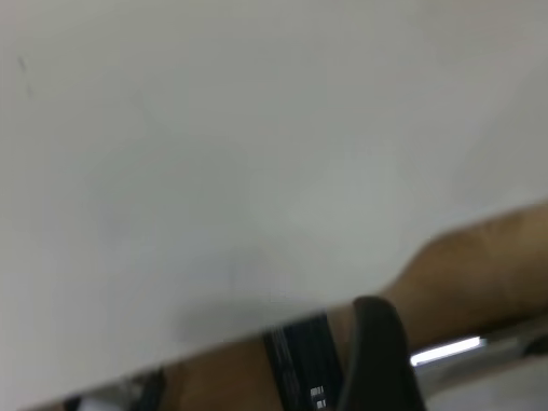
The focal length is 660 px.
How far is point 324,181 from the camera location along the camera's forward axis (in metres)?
0.443

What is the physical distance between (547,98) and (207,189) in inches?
9.34

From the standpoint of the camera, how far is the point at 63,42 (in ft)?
1.498

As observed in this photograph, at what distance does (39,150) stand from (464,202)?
11.30 inches

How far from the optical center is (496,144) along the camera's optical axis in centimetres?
44.7

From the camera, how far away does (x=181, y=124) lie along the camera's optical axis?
44.9 centimetres

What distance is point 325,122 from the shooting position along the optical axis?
44.9 centimetres

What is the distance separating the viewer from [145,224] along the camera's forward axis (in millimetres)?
440

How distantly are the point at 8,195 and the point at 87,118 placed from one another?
0.074 meters

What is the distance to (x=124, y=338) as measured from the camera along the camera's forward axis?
1.415 feet

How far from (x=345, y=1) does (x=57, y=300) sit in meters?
0.281

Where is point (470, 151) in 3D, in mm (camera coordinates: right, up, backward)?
(132, 36, -446)

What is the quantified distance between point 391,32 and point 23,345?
322mm

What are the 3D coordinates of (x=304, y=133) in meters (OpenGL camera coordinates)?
(0.021, 0.049, -0.448)

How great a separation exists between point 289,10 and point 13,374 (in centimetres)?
30.5

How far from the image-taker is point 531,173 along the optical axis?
444mm

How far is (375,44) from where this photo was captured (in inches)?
17.95

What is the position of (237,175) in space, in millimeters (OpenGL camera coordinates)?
(-24, 20, -444)
